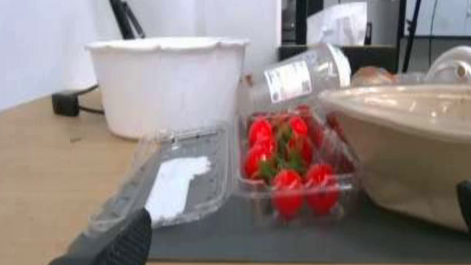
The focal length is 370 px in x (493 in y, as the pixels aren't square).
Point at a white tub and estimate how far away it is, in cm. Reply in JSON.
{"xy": [173, 84], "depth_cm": 43.4}
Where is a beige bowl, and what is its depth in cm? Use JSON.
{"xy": [421, 139], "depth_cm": 22.9}
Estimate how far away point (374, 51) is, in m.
0.693
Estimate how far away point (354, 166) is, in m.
0.273
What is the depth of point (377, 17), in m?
2.656
